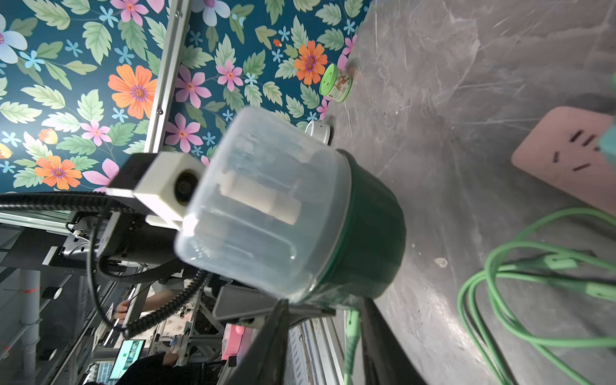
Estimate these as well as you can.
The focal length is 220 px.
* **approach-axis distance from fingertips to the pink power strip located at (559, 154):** 7 cm
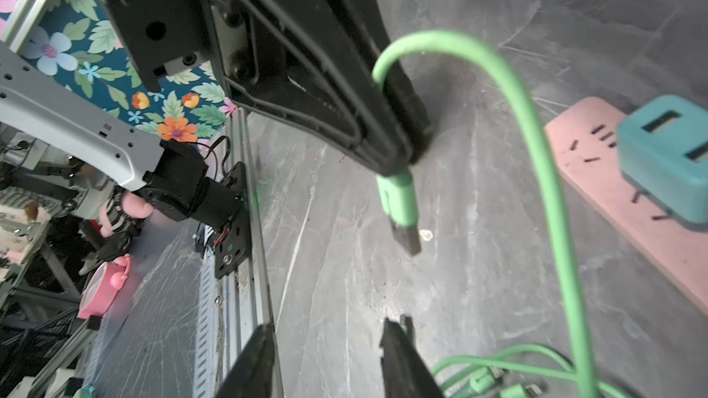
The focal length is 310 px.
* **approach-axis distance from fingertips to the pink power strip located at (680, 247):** 5 cm
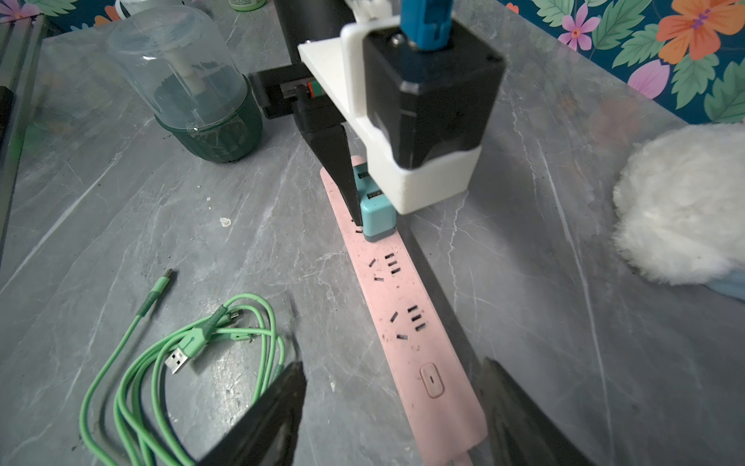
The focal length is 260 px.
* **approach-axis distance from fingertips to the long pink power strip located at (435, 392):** 4 cm
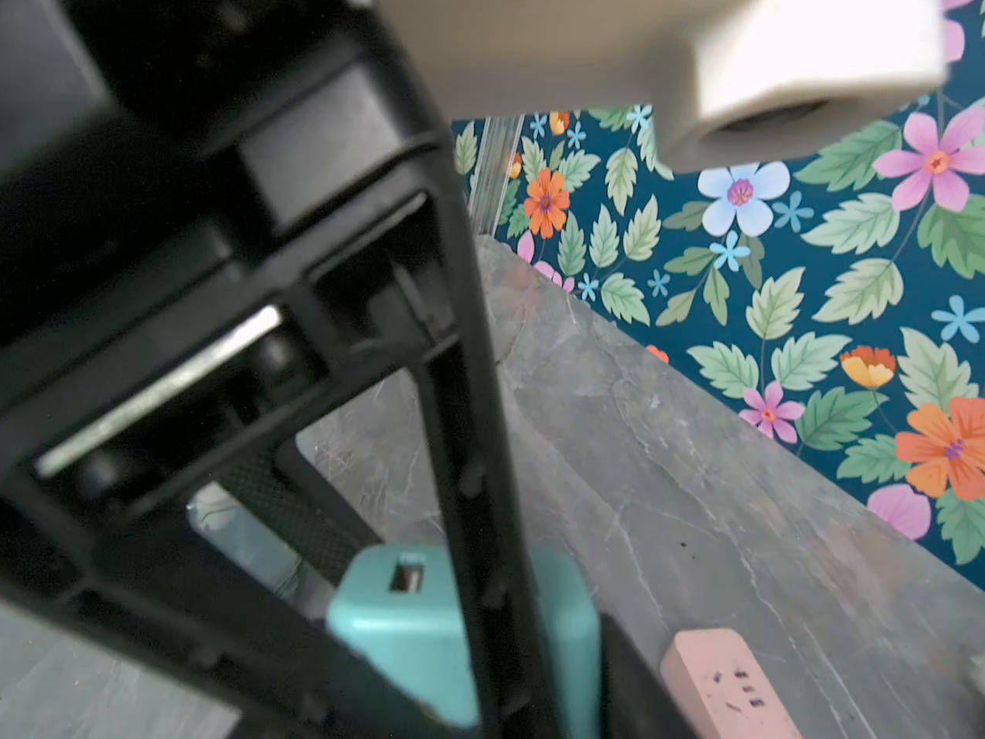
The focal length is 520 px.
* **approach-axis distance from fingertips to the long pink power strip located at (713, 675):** 11 cm
